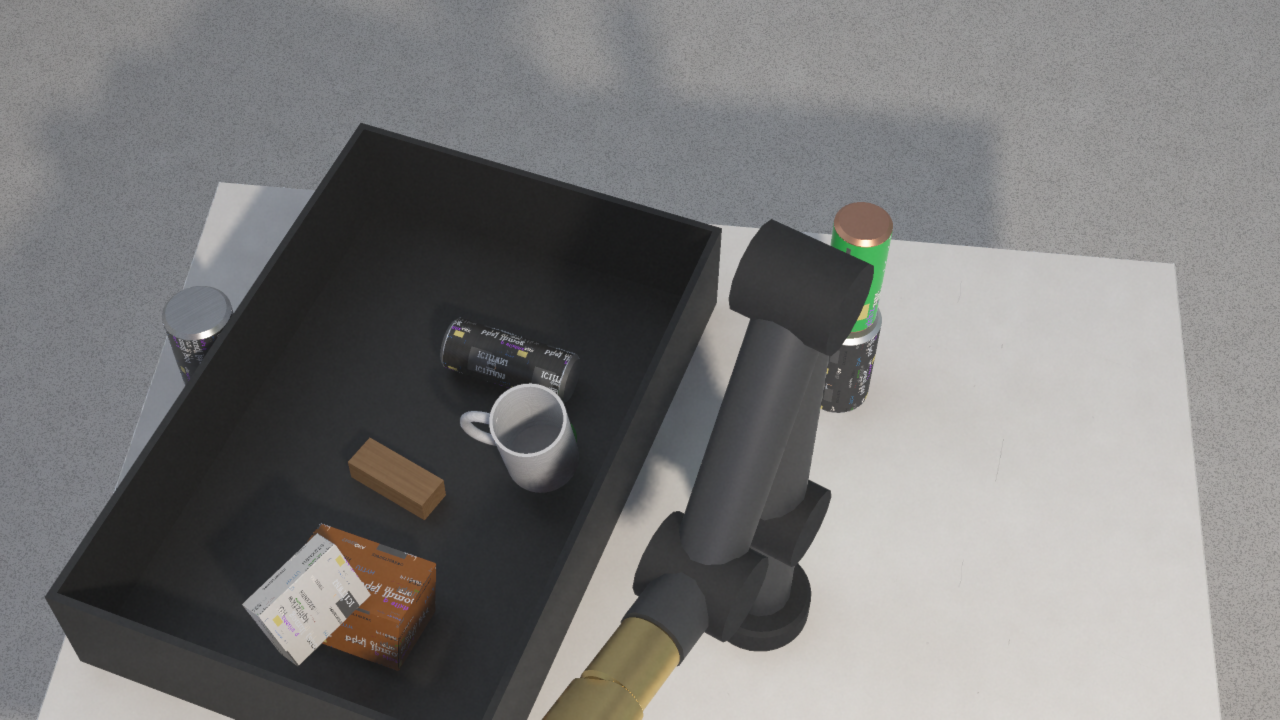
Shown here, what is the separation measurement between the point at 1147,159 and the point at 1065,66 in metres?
0.253

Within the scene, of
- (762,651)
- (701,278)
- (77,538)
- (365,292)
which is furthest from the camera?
(77,538)

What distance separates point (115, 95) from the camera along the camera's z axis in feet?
10.008

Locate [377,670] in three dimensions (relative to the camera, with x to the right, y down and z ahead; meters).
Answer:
(-0.237, 0.280, 1.553)

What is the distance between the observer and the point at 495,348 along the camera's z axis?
5.592ft

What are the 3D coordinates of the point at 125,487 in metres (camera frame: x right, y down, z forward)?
(-0.457, 0.113, 1.528)

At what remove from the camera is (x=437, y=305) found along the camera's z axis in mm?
1802

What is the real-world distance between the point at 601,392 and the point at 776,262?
56.9 cm

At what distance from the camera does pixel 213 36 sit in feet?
10.307

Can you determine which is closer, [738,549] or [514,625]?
[738,549]

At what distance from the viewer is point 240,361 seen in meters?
1.675

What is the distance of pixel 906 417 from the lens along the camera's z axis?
67.93 inches

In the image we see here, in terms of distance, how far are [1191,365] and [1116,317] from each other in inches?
38.79

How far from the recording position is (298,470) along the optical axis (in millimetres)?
1679

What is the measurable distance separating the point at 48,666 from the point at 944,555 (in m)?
1.366

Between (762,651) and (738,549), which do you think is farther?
(762,651)

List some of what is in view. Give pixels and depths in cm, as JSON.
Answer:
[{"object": "mug", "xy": [529, 432], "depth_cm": 165.5}, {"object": "can", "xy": [508, 358], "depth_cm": 170.0}]

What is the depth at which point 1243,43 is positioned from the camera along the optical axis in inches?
124.07
